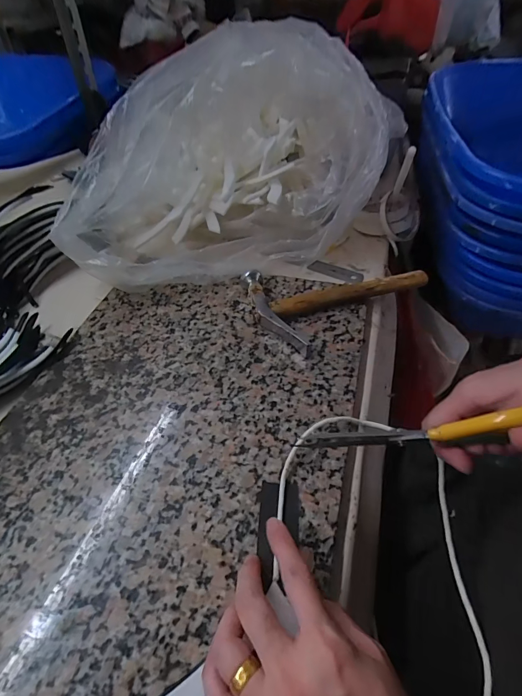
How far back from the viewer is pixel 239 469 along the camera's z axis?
325 mm

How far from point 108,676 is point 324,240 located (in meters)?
0.50

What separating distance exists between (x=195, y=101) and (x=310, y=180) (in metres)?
0.20

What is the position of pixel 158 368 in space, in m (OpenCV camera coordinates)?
(-0.116, 0.024, 0.403)

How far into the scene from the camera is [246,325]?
1.447 ft

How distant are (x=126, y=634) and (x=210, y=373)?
23.0cm

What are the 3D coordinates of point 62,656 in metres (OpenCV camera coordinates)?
(-0.136, 0.212, 0.244)

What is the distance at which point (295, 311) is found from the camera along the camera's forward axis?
0.44 m

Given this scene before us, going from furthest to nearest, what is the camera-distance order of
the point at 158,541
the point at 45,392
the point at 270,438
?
the point at 45,392
the point at 270,438
the point at 158,541

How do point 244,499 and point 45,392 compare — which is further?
point 45,392

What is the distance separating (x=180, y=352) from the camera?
417mm

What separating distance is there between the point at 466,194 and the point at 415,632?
1.900 feet

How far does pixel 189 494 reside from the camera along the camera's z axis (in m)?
0.31

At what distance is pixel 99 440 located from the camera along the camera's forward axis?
349 millimetres

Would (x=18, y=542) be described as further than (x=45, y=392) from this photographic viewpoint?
No

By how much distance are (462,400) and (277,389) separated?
17.5 centimetres

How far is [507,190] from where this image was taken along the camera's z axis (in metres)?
0.50

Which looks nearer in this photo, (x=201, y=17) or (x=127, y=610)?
(x=127, y=610)

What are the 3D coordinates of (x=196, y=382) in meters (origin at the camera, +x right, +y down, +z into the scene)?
(-0.070, 0.038, 0.388)

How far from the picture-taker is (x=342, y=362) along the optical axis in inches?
15.76

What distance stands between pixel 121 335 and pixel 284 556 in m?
0.31

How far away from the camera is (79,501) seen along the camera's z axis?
0.31 meters

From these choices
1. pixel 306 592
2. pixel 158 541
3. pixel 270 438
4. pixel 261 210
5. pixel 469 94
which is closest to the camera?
pixel 306 592
